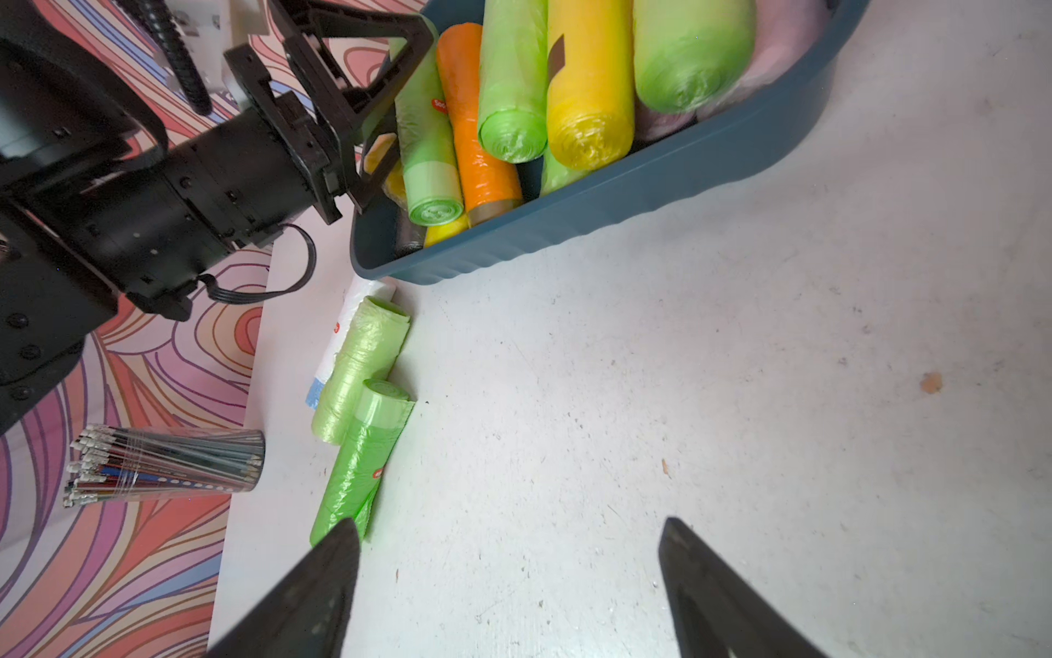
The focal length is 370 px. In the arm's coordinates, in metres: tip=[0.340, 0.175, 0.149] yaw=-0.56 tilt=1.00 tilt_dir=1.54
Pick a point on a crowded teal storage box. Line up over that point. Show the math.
Crowded teal storage box: at (725, 149)
Where the gripper would land: (670, 506)
Offset right in the picture: about 0.061 m
Offset up in the picture: about 0.142 m
Picture right, in the arm's axes = (cos(yaw), sin(yaw)) = (cos(-0.56), sin(-0.56)) = (0.847, -0.531)
Picture up, in the arm's axes = (-sin(yaw), cos(yaw)) = (0.531, 0.847)
Move = offset right * picture right + offset up * picture up = 0.061 * (0.847, -0.531) + 0.142 * (0.531, 0.847) = (0.127, 0.088) m
New position = tip + move = (0.340, 0.175) + (0.127, 0.088) = (0.467, 0.263) m
Length of the move = sqrt(0.127^2 + 0.088^2) = 0.155 m
Lined up already (within 0.02 m)? 0.155 >= 0.02, so no
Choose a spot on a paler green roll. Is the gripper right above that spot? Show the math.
Paler green roll: at (385, 405)
Where the gripper would land: (670, 506)
Offset right in the picture: about -0.225 m
Offset up in the picture: about 0.067 m
Picture right, in the arm's axes = (cos(yaw), sin(yaw)) = (cos(-0.56), sin(-0.56)) = (0.847, -0.531)
Picture up, in the arm's axes = (-sin(yaw), cos(yaw)) = (0.531, 0.847)
Move = offset right * picture right + offset up * picture up = -0.225 * (0.847, -0.531) + 0.067 * (0.531, 0.847) = (-0.155, 0.176) m
New position = tip + move = (0.340, 0.175) + (-0.155, 0.176) = (0.185, 0.351) m
Length of the move = sqrt((-0.155)^2 + 0.176^2) = 0.235 m
Lined up (within 0.02 m)? 0.235 >= 0.02, so no
